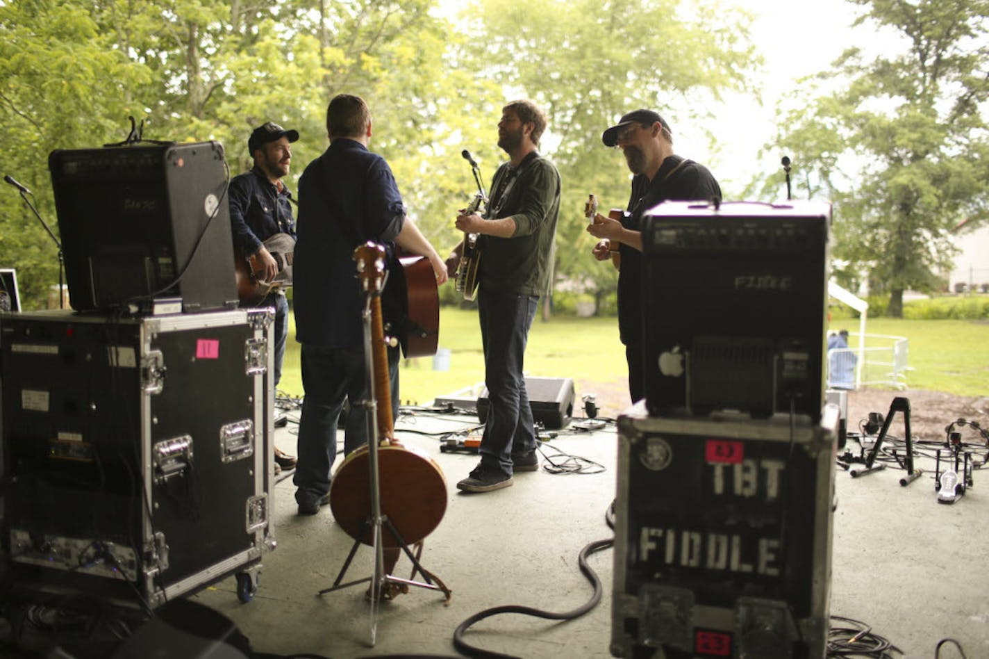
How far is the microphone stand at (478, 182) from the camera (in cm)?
388.7
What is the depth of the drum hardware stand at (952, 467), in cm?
394.1
